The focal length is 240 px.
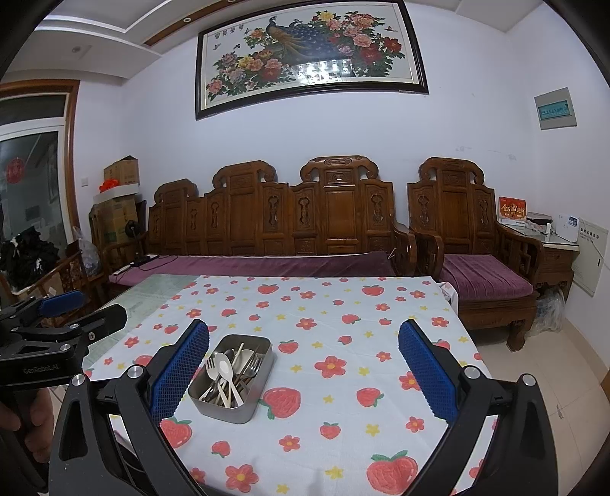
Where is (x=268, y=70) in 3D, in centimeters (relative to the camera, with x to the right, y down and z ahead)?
(-26.1, -140.5, 133.6)

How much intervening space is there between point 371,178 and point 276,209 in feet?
2.24

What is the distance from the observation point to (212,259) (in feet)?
5.28

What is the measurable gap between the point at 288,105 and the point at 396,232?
115.0 centimetres

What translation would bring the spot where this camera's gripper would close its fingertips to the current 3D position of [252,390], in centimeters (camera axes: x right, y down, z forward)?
(-9.4, 20.6, 24.2)

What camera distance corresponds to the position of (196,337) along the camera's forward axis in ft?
0.33

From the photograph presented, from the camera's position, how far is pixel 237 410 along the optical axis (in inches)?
12.72

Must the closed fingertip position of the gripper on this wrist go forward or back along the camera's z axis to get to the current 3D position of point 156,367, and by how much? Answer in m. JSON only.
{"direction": "back", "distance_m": 0.056}

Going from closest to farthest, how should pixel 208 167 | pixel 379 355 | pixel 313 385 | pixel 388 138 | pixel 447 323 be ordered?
1. pixel 313 385
2. pixel 379 355
3. pixel 447 323
4. pixel 388 138
5. pixel 208 167

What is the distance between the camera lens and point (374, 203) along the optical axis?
1.46 meters

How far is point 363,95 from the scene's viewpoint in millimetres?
1298

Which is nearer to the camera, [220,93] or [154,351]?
[154,351]

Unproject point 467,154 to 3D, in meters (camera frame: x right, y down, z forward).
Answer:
(1.152, -0.725, 1.242)

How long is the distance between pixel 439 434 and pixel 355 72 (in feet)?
6.14

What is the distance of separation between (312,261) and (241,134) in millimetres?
1091

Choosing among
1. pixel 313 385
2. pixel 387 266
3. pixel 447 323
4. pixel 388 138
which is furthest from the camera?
pixel 388 138

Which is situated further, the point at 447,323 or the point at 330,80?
the point at 330,80

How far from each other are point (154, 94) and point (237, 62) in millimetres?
973

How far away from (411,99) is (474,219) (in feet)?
3.06

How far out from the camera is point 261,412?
1.199 feet

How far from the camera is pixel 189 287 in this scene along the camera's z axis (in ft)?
3.04

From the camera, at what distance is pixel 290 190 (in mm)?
1572

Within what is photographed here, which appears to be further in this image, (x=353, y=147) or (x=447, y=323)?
(x=353, y=147)

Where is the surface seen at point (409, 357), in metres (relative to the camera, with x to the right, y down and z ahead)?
(0.052, 0.049, 0.099)

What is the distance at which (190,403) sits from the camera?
37.1cm

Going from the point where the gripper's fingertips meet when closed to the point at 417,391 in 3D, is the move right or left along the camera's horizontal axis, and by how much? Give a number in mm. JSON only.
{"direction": "right", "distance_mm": 223}

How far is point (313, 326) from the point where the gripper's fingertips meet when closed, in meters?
0.52
